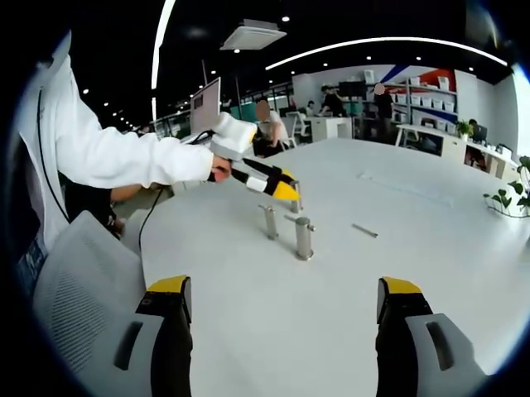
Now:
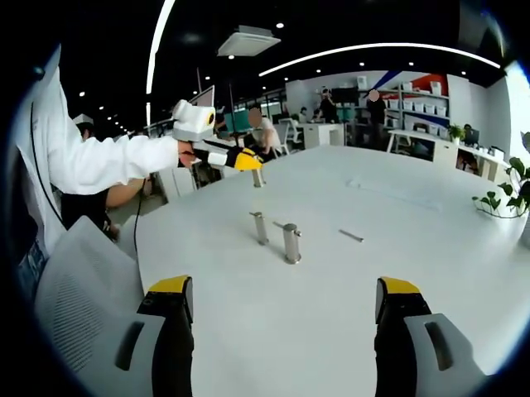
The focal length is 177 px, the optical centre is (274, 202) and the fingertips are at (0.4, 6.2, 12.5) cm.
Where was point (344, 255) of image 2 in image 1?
[358, 251]
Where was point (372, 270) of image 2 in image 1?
[383, 266]
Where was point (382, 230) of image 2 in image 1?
[395, 225]
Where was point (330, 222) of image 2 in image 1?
[342, 215]
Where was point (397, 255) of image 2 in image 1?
[409, 252]
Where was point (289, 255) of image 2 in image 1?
[301, 252]
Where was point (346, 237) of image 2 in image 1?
[360, 232]
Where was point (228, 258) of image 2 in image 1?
[235, 253]
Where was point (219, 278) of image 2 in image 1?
[226, 275]
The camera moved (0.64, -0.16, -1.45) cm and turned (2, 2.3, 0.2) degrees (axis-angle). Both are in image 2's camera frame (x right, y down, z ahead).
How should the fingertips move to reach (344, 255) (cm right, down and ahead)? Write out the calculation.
In image 1: (358, 251)
Lens distortion: too large to triangulate
Estimated depth: about 26.0 cm
Right of the camera: about 11.3 cm
Down from the camera: about 8.4 cm
Offset = (right, down, depth) - fingertips = (11.3, 8.4, 26.0) - (0.4, 6.2, 12.5) = (10.9, 2.2, 13.5) cm
Between the fingers? no
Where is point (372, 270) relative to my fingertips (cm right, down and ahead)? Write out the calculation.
In image 1: (383, 266)
Lens distortion: too large to triangulate
Estimated depth: about 22.1 cm
Right of the camera: about 14.5 cm
Down from the camera: about 10.0 cm
Offset = (right, down, depth) - fingertips = (14.5, 10.0, 22.1) - (0.4, 6.2, 12.5) = (14.1, 3.8, 9.6) cm
Between the fingers? no
